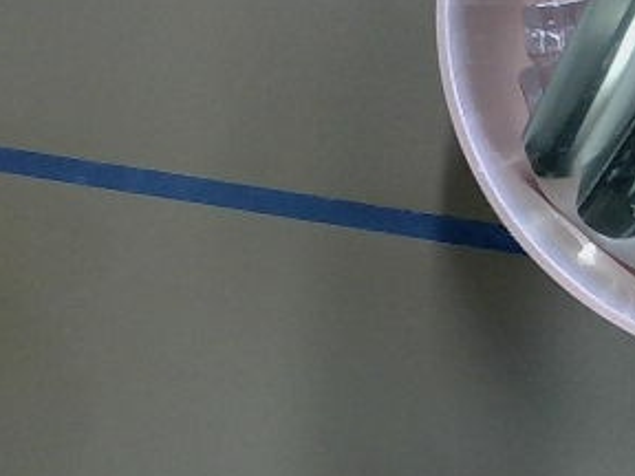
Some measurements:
[request] Farther one, the pink bowl at (499, 25) or the point at (435, 153)? Tell me briefly.
[reply] The farther one is the point at (435, 153).
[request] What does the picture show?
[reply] A pale pink round container holding dark, shiny objects sits at the right on a grey-brown surface, with a strip of blue tape running up to it.
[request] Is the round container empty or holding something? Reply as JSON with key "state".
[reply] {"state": "holding something"}
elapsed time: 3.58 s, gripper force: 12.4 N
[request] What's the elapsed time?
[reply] The elapsed time is 3.58 s.
